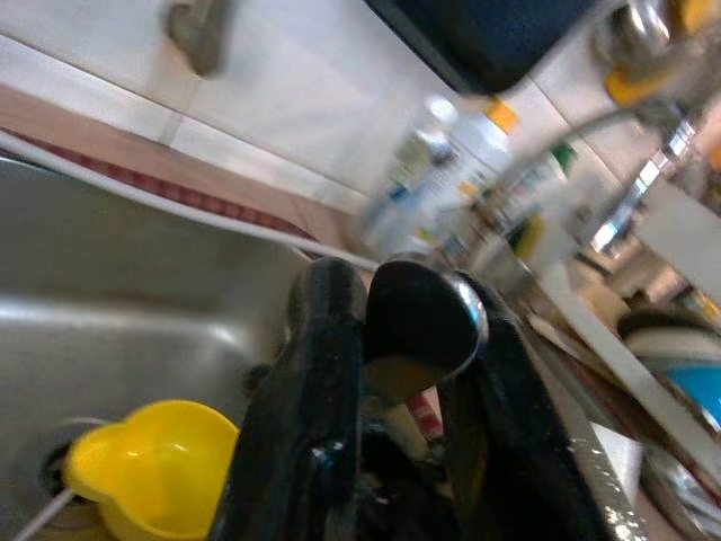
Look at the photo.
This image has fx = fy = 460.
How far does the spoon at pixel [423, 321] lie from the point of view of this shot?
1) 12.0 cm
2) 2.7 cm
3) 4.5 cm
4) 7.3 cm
4) 7.3 cm
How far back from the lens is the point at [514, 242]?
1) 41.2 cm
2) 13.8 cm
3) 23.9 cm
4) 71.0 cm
4) 71.0 cm
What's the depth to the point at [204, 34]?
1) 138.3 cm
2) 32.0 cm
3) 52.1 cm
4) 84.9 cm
2) 32.0 cm
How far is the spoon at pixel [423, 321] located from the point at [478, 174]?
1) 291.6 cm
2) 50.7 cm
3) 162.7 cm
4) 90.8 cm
2) 50.7 cm
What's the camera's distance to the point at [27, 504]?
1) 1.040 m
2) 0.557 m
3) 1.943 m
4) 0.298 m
4) 0.298 m
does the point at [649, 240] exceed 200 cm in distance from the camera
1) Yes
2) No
2) No
